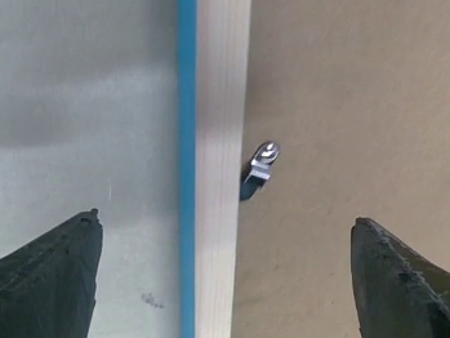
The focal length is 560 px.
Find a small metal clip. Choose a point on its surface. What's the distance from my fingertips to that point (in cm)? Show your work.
Where the fingertips would meet: pixel (226, 226), depth ≈ 14.8 cm
Small metal clip: pixel (257, 169), depth ≈ 19.8 cm
Forward = object depth − fingertip depth = 19.8 − 14.8 = 5.0 cm
Right of the fingertips ≈ 0.8 cm
Down from the fingertips ≈ -1.2 cm
Straight-line distance = √(forward² + right² + down²) = √(5.0² + 0.8² + (-1.2)²) = 5.2 cm
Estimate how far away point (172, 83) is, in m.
0.17
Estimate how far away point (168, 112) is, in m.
0.17
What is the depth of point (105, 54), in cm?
15.6
